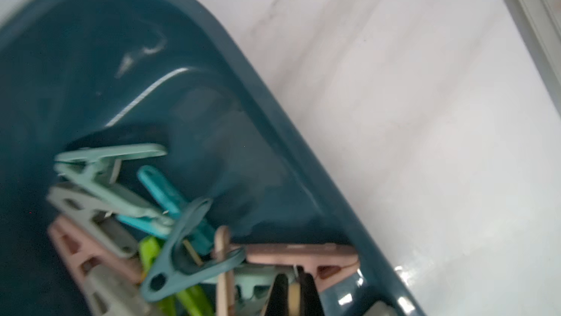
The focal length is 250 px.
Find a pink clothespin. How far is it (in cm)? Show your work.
Location: (80, 251)
Endpoints: (77, 283), (100, 244)
Apparent size = sqrt((100 - 77)**2 + (283 - 244)**2) = 45 px
Actual size ~ 2.4 cm
Depth = focal length * actual size / apparent size = 250 * 2.4 / 45 = 13.3 cm
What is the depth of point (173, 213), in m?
0.133
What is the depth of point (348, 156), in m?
0.141
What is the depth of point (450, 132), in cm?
13.8
